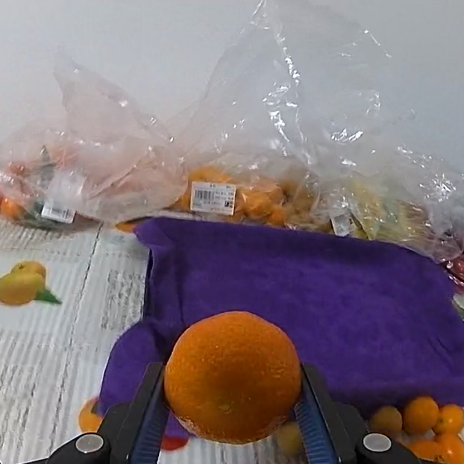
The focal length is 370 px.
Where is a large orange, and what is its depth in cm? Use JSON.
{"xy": [232, 378], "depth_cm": 9.5}
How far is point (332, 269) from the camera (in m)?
0.421
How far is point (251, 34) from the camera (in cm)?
28.0
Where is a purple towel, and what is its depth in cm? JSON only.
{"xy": [370, 313], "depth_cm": 37.8}
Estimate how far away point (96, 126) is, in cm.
31.4
